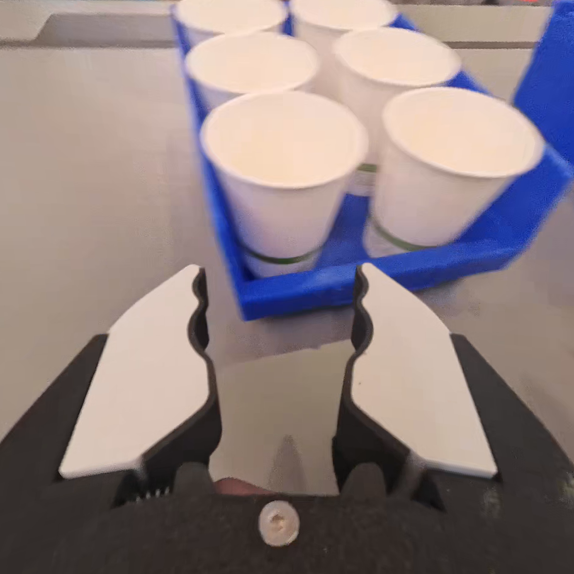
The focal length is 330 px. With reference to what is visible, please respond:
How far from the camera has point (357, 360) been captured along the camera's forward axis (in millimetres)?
82

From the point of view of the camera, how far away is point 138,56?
460 millimetres

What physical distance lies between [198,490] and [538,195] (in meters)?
0.260

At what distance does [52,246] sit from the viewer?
27.4cm

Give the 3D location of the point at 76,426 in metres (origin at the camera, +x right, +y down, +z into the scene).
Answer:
(-0.042, 0.028, 0.066)

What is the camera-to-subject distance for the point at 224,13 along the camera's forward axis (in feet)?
0.908

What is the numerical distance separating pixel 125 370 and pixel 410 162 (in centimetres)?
18.3

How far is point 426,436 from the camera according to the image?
6.5 centimetres

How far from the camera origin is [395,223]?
0.235 meters

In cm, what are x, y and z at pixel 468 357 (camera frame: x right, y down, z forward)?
(4.5, 1.8, 8.3)

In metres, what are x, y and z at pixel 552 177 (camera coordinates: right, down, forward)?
(0.164, -0.068, 0.210)

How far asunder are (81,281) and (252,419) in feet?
0.556

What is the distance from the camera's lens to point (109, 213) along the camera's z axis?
0.977 ft

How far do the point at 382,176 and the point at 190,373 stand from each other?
0.636 feet

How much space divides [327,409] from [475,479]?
16.4 cm

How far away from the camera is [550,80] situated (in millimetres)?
384

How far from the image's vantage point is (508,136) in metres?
0.202

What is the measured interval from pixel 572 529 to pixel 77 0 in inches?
32.10
